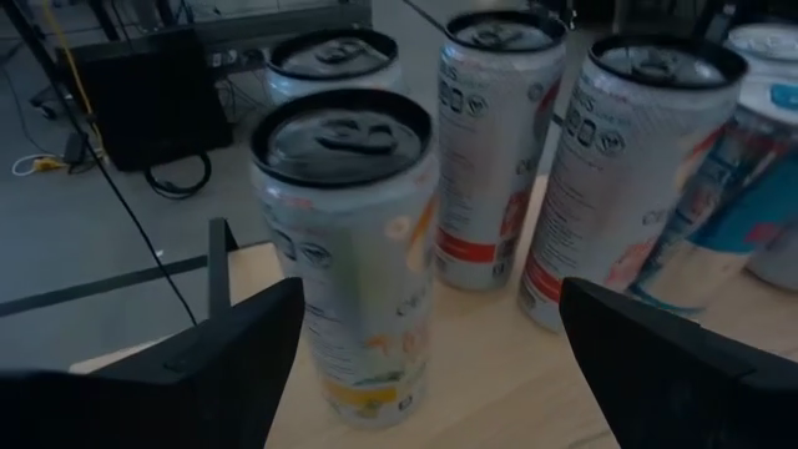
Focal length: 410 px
jaw alignment to the silver can at [344, 157] = 3 cm left and 4 cm up
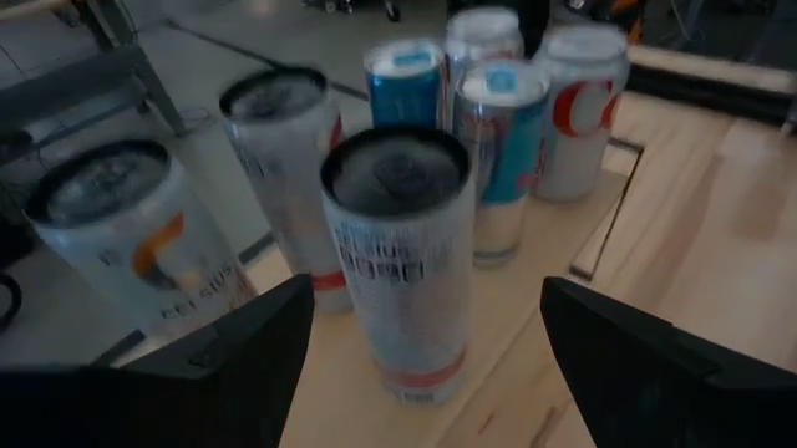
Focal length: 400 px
jaw alignment to the can at [117, 213] = 11 cm left and 1 cm up
